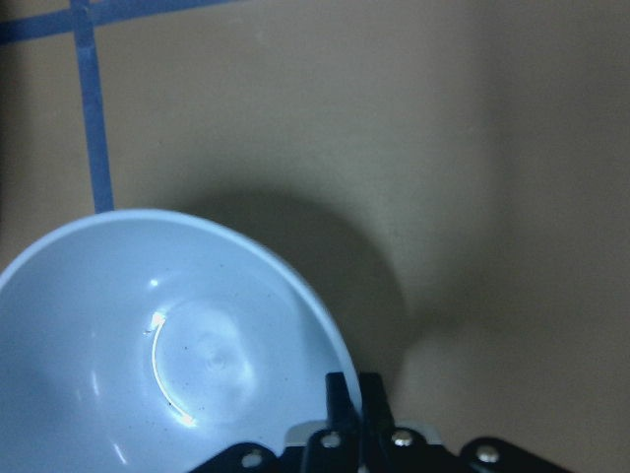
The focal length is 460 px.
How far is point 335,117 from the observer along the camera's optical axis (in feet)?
0.60

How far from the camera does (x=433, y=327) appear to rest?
0.19 metres

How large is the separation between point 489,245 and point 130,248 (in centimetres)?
13.7

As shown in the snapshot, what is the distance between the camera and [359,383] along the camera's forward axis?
0.14 meters

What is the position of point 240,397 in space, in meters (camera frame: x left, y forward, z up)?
(0.036, 0.199, -0.070)

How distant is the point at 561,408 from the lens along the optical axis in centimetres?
18.7

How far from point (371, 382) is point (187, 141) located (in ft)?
0.41

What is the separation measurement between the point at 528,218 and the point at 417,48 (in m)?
0.08

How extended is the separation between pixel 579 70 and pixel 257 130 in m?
0.12

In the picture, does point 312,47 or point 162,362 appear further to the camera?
point 162,362

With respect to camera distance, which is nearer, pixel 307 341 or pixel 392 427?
pixel 392 427

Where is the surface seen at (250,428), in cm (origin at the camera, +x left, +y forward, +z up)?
(3.1, 19.7, -8.3)

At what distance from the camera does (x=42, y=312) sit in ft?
0.56

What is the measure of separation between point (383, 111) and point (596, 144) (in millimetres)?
79

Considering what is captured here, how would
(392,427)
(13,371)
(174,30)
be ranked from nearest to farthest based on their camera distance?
(392,427) → (13,371) → (174,30)

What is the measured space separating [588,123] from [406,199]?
0.233 ft

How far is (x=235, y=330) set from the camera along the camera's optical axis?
0.639 ft

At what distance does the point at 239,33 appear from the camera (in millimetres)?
185

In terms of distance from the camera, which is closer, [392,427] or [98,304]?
[392,427]

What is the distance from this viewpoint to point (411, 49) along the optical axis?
0.17 metres

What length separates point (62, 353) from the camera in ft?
0.59

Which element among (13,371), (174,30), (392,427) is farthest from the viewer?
(174,30)

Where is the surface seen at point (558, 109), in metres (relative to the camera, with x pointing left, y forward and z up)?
(-0.087, 0.169, 0.046)
